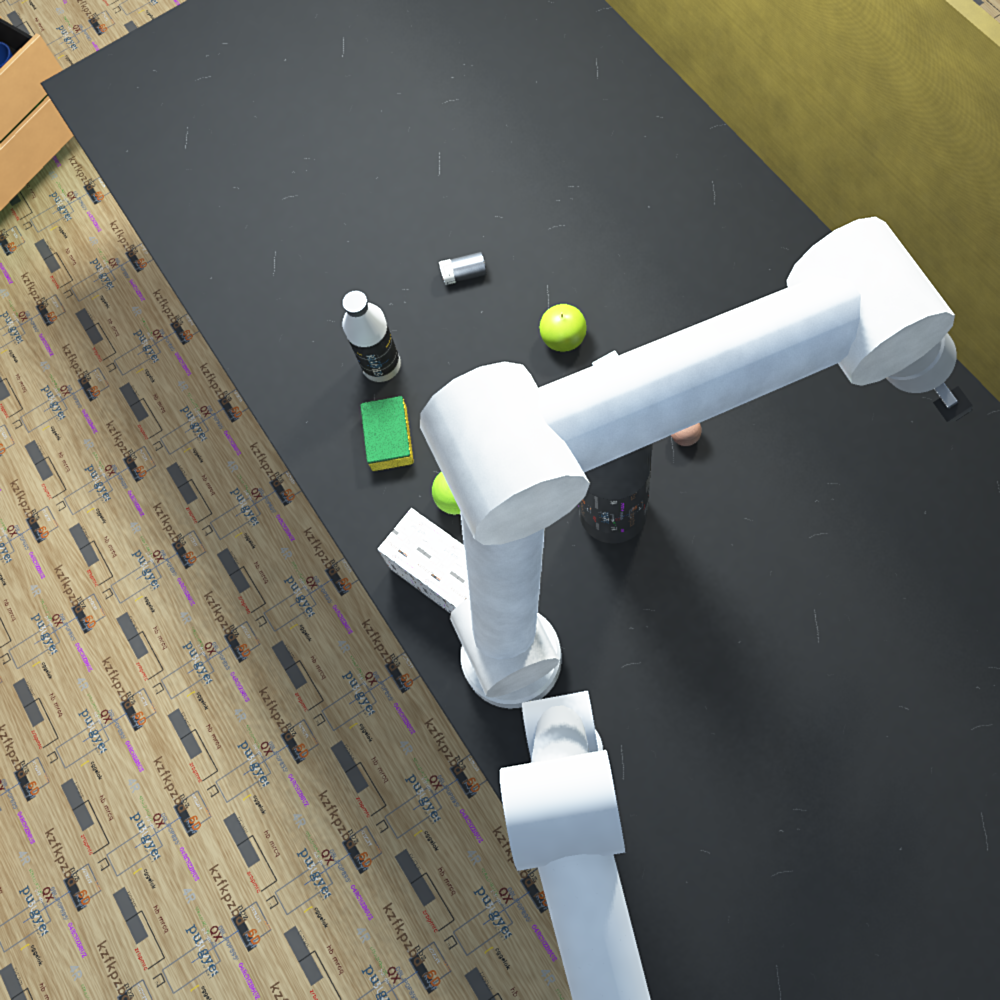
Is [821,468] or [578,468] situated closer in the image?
[578,468]

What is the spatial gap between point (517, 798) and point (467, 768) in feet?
4.950

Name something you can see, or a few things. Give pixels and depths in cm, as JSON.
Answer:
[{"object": "bottle", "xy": [370, 338], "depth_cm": 139.0}, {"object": "box", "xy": [427, 560], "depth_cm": 131.1}]

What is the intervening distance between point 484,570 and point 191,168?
1.035 meters

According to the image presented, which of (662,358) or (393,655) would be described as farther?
(393,655)

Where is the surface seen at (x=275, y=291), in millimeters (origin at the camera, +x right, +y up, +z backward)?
(-326, 303, -1569)

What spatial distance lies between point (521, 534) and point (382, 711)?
1450 mm

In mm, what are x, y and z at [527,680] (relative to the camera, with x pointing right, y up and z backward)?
(32, -207, -1240)

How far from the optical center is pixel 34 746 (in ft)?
7.319

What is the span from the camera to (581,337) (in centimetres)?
145.1

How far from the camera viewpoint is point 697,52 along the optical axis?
61.08 inches

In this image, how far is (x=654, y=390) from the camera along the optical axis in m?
0.796

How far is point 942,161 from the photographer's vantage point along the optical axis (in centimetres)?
122.4

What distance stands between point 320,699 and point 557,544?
3.263 feet

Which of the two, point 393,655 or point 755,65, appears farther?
point 393,655

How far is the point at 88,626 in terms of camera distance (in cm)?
231.5

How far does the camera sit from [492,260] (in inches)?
61.04

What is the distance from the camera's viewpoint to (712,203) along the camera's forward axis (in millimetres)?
1548
